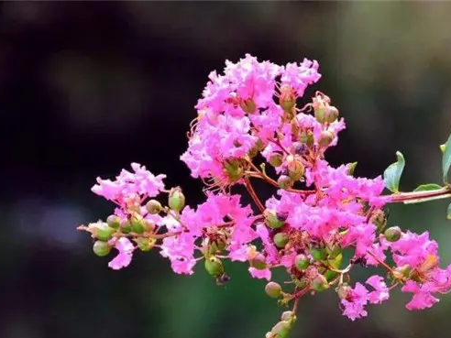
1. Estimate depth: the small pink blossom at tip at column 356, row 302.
0.552 m
